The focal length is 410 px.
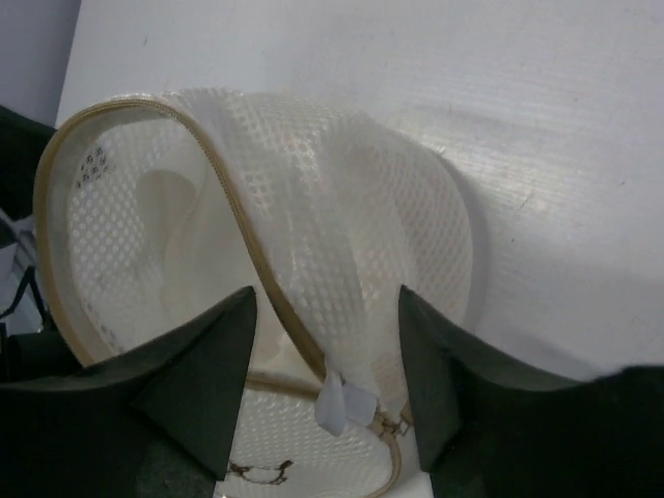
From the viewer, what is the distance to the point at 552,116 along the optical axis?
193 millimetres

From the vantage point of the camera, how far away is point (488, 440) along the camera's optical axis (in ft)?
0.190

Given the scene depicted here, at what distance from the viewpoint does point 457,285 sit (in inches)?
7.87

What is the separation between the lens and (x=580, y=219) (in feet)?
0.601

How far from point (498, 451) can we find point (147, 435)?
2.18 inches

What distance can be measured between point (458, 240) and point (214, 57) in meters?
0.289

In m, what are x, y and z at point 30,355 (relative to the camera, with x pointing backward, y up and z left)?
(-0.429, -0.116, 0.330)

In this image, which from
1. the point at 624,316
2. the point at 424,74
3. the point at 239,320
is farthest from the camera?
the point at 424,74

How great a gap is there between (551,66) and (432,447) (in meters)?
0.186

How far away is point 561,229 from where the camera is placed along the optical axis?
0.188m

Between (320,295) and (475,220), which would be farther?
(475,220)

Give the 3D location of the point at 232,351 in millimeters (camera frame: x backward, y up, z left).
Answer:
(-116, -30, 31)

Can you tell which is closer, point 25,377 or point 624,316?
point 624,316

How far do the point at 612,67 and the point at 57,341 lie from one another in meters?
0.554

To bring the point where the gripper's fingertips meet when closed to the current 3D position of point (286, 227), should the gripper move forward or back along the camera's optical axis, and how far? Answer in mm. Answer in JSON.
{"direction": "back", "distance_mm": 24}

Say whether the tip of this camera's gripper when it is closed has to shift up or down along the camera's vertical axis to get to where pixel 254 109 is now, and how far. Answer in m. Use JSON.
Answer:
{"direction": "up", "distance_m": 0.067}

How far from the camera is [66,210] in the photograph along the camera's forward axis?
18.9 cm

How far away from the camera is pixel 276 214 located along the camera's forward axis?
0.126m

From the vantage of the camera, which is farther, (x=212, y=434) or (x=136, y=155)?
(x=136, y=155)

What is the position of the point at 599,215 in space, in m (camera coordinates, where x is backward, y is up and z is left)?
(-0.179, 0.014, -0.115)

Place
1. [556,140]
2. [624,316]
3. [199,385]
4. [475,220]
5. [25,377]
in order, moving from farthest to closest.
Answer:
[25,377] > [475,220] > [556,140] > [624,316] > [199,385]

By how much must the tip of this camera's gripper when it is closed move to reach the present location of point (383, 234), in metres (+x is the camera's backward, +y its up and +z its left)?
(-0.003, 0.023, -0.021)

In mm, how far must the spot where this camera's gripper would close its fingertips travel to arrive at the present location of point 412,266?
42

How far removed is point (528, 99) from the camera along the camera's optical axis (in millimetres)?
200

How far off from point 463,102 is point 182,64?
0.299 meters

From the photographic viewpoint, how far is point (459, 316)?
20.5cm

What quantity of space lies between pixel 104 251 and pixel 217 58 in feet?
0.758
